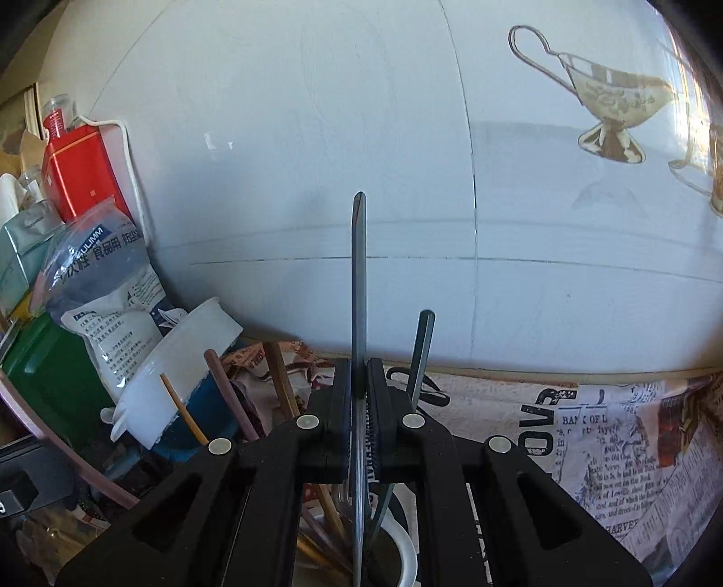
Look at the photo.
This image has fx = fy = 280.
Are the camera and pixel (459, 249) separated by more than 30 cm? No.
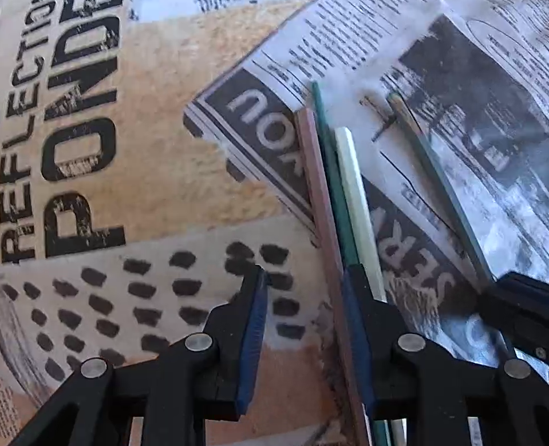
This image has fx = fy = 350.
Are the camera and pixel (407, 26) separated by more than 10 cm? Yes.
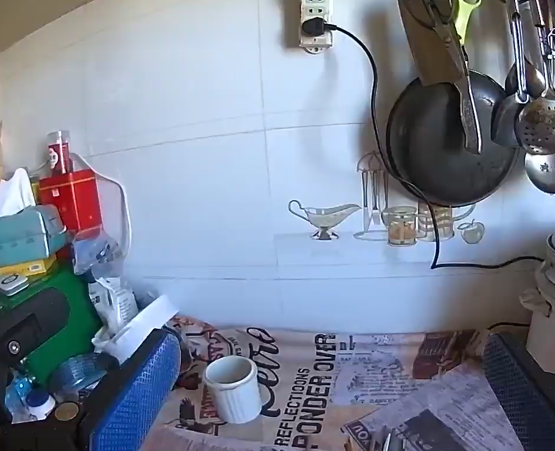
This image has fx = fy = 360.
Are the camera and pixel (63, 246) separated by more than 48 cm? Yes.
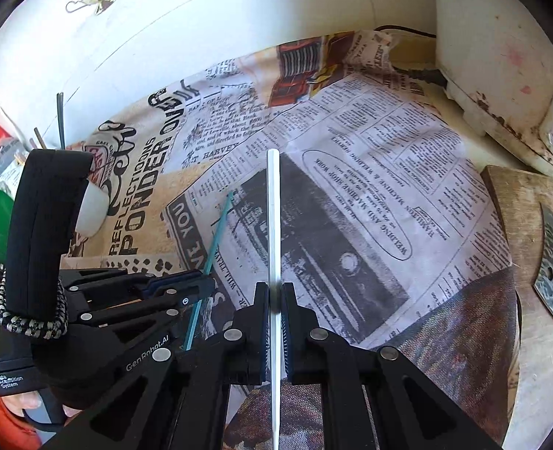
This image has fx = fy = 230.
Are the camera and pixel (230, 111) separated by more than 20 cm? Yes.
